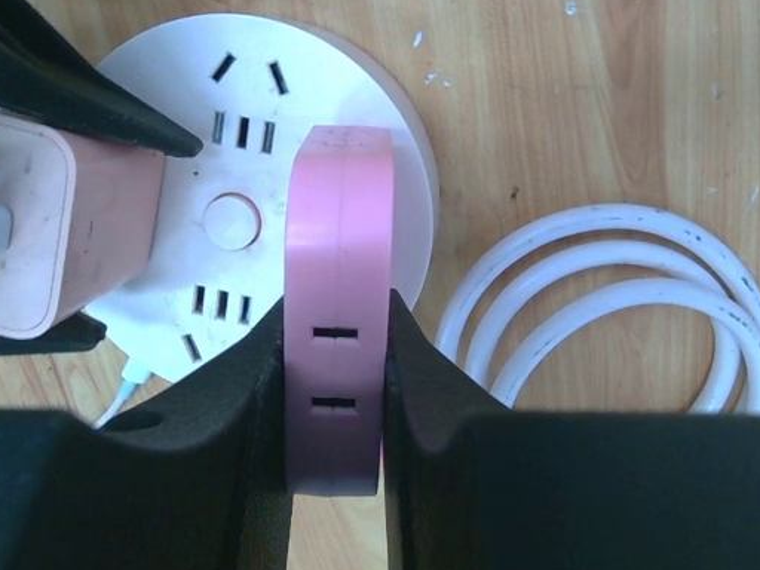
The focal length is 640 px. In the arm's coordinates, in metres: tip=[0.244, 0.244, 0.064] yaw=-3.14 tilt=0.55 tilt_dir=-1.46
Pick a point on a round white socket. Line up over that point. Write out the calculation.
Round white socket: pixel (254, 79)
Going straight down, the gripper lands at: (343, 301)
Error right in the image ≈ -0.022 m
Error up in the image ≈ 0.049 m
Image right, in the arm's axes = (cos(yaw), sin(yaw)) = (cos(-3.14), sin(-3.14)) = (-1.000, -0.002)
Image up, in the arm's axes = (-sin(yaw), cos(yaw)) = (0.002, -1.000)
Move = error right · image right + error up · image up = -0.022 · (-1.000, -0.002) + 0.049 · (0.002, -1.000) = (0.022, -0.049) m
Target = tip + move = (0.244, 0.244) + (0.022, -0.049) = (0.266, 0.195) m
Length of the move = √(0.022² + (-0.049)²) = 0.054 m
Lined up already (within 0.02 m)? 0.054 ≥ 0.02, so no
